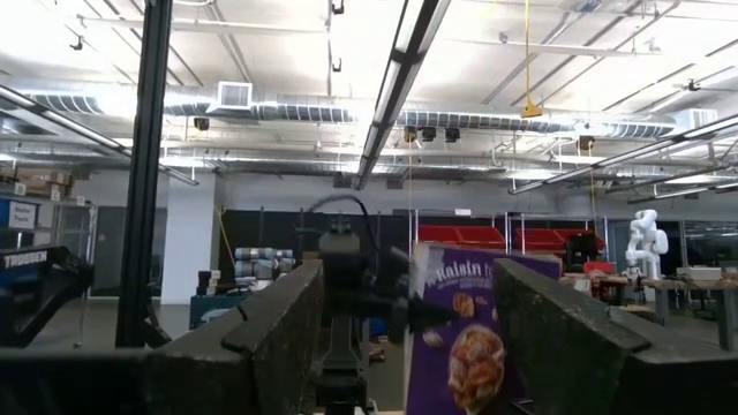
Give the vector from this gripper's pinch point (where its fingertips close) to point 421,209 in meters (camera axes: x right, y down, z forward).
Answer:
(0.703, -0.016, 5.079)

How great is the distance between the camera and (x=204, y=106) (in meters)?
3.792

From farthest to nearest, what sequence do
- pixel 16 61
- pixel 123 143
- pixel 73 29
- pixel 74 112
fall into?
pixel 123 143 → pixel 74 112 → pixel 16 61 → pixel 73 29

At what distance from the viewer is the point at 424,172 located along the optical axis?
5.334 meters

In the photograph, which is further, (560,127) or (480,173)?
(480,173)

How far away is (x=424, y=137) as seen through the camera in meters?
5.043

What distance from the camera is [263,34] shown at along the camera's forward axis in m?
3.165

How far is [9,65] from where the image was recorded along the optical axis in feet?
11.234

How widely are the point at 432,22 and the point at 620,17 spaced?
2.107 m

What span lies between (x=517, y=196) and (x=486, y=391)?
17.197 feet

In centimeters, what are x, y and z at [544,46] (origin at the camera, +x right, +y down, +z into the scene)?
(149.1, -138.7, 313.8)

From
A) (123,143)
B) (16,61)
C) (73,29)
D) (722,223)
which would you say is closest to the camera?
(73,29)

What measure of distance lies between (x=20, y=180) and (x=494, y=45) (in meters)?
4.379

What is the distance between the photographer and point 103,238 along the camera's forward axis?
466.3 cm

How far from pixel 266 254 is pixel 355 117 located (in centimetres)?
185.4

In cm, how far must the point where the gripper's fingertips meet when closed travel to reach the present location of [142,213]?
67.1

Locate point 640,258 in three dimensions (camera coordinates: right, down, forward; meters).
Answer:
(2.325, 0.428, 3.154)

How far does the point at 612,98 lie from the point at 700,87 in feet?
2.491

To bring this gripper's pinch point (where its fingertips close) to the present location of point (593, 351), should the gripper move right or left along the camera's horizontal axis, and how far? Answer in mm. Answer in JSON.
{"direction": "right", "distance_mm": 28}

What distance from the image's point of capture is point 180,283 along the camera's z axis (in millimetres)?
5009

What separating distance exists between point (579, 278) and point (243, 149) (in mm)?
4298

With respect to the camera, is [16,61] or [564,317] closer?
[564,317]

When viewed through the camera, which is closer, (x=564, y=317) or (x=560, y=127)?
(x=564, y=317)

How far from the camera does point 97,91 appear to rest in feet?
11.577

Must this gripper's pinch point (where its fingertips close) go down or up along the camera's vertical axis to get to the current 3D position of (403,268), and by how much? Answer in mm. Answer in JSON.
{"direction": "down", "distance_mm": 71}

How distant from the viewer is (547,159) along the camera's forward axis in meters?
5.127

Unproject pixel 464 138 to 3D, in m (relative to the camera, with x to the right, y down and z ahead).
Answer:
(1.294, -0.968, 5.112)
